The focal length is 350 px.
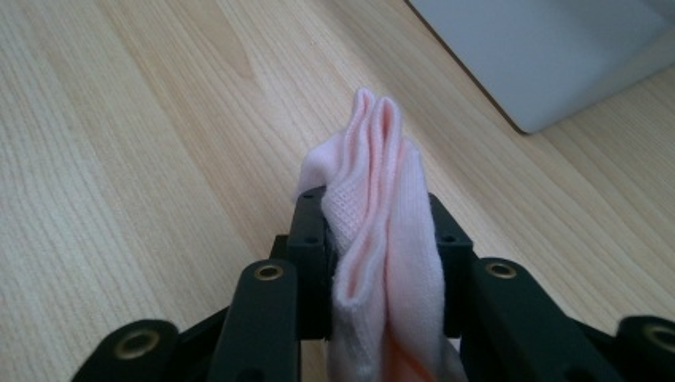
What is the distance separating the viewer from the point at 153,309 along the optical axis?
106 millimetres

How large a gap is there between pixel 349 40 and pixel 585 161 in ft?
0.441

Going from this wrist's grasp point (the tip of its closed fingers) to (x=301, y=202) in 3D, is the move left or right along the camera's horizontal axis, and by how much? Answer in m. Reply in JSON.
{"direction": "left", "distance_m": 0.018}

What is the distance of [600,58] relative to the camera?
12.9 centimetres

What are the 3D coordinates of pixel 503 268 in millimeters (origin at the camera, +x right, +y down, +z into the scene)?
(34, 16, 70)

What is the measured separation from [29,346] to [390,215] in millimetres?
106

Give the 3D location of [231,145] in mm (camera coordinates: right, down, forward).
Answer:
(-41, -18, 136)

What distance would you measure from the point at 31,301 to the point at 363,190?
0.102m

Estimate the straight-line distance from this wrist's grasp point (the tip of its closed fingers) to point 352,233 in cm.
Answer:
3.2

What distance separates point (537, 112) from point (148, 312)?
6.90 inches

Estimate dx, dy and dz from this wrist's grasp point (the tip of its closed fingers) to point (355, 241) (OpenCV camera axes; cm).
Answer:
(-0.5, 0.5, -3.3)

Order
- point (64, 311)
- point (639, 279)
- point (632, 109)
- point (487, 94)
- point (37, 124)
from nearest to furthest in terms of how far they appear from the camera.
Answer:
point (64, 311) < point (37, 124) < point (639, 279) < point (487, 94) < point (632, 109)

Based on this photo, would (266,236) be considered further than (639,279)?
No

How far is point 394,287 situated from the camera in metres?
0.074

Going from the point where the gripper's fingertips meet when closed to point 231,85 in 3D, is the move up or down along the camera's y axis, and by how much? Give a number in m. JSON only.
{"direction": "up", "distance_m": 0.052}

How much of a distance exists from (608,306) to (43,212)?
0.212 metres

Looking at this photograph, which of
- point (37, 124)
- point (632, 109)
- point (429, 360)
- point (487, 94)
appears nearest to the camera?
point (429, 360)

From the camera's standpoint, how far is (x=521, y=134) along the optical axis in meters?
0.173

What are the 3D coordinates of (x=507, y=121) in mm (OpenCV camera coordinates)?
(86, -35, 175)

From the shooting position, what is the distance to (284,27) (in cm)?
17.0

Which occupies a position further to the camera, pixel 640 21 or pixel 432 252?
pixel 640 21

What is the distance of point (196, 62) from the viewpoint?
0.150 meters

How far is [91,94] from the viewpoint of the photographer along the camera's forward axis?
13.3cm

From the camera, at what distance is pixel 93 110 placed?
0.130 meters

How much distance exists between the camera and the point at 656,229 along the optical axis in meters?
0.164

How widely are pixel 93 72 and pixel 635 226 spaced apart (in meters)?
0.249

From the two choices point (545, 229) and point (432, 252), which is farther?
point (545, 229)
